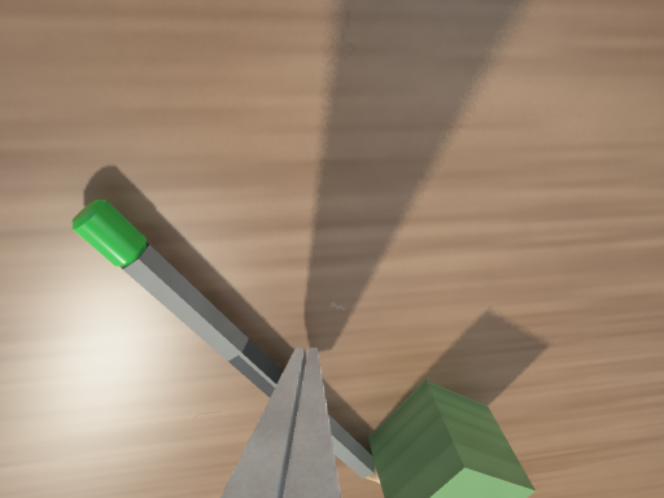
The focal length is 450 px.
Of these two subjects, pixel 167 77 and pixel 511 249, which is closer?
pixel 167 77

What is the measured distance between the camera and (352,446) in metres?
0.131

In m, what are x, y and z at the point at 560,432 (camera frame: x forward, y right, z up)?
(0.157, 0.079, -0.063)

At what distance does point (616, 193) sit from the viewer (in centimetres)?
10.8

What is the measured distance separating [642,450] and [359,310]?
141 mm

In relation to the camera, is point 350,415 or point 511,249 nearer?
point 511,249

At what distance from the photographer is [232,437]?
0.130 metres

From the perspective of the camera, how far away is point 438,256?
4.27 inches

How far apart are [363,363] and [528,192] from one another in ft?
0.197

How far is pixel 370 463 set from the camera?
13.7 cm

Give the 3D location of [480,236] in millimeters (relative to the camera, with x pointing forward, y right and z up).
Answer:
(108, 35, 3)

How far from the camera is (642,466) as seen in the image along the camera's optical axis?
0.590ft

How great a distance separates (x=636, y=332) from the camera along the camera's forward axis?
5.35 inches

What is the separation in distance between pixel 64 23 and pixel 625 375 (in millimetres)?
174

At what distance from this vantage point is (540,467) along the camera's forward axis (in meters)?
0.167

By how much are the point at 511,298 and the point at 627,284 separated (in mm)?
34

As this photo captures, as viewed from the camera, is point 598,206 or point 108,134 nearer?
point 108,134
